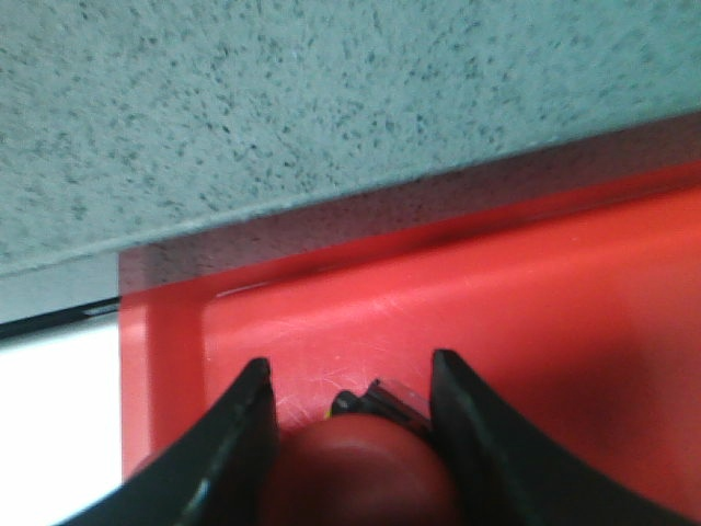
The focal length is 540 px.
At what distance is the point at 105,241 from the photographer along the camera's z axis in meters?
0.164

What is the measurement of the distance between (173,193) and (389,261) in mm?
105

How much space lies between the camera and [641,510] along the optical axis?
0.062m

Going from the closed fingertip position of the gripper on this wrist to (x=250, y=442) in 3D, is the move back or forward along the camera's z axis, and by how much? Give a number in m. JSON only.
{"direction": "back", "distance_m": 0.026}

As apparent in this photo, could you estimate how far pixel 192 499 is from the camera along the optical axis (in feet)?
0.221

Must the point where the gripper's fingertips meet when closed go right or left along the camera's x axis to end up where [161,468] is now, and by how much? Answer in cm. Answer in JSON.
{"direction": "left", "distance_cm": 2.9}

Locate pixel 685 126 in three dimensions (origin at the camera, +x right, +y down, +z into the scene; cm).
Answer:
(9.8, -3.6, 15.7)

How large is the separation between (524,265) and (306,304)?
9.7cm

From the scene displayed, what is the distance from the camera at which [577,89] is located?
6.16 inches

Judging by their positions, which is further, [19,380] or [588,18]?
[19,380]

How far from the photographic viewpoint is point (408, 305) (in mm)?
235

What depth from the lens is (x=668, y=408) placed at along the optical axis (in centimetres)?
20.6

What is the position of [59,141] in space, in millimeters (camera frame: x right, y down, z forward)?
(-95, -36, 180)

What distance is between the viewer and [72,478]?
24.0 cm

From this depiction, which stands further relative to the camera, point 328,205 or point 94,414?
point 94,414

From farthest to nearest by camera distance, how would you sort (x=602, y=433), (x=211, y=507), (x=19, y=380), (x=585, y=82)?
(x=19, y=380), (x=602, y=433), (x=585, y=82), (x=211, y=507)

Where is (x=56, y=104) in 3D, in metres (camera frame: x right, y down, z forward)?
(-0.099, -0.050, 0.186)

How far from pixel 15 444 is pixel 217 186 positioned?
6.99 inches

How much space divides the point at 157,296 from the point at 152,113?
3.34 inches

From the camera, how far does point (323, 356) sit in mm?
233

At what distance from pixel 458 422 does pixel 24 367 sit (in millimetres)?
243

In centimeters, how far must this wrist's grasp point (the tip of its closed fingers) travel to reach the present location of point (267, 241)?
7.6

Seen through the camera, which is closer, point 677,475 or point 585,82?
point 585,82

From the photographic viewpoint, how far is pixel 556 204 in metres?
0.213

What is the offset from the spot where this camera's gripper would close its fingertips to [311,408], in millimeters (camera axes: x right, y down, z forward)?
(-18, 34, 109)

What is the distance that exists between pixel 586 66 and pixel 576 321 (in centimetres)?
10.7

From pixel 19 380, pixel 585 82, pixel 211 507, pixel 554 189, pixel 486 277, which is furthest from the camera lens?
pixel 19 380
